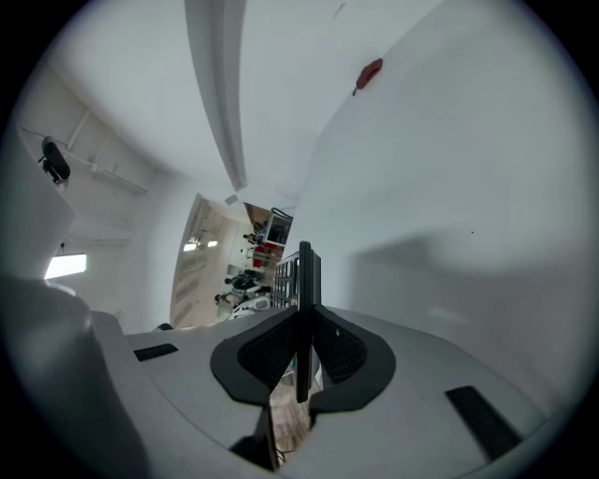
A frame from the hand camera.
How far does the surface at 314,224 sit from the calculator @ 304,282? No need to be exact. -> 13in
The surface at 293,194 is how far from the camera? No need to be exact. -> 72in
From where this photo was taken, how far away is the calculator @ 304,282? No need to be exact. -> 4in
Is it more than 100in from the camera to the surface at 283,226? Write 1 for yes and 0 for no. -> 1
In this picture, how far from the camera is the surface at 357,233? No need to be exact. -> 9in
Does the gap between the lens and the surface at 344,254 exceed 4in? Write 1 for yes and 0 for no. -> 1
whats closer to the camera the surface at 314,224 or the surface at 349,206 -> the surface at 349,206
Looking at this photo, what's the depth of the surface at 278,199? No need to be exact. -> 82in
